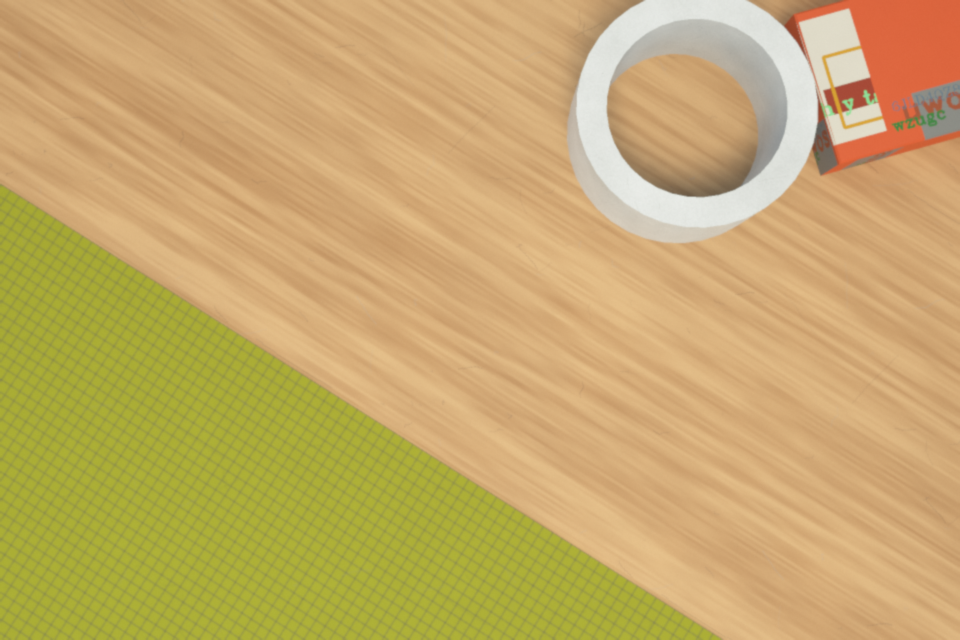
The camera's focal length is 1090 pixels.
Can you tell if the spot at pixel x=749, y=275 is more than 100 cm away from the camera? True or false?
false
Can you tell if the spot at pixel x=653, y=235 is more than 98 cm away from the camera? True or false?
false
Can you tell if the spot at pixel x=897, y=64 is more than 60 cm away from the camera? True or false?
false
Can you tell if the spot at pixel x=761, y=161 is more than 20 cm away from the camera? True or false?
true
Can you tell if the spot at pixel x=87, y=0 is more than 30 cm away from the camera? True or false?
true
